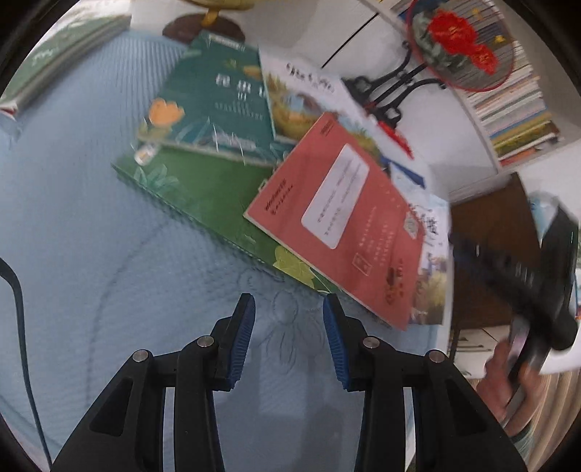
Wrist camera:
How far away does point [178, 139] sit from the point where this was shot?
About 15.1 centimetres
By what amount is point [349, 74] deeper than point [162, 350]?
About 20.5 centimetres
Tell me how far into the scene point [300, 325] sits, measured from the camera.
About 18.3 centimetres
What's the as-the-crow-flies distance from point [283, 209] to point [326, 279]?
About 7.2 centimetres
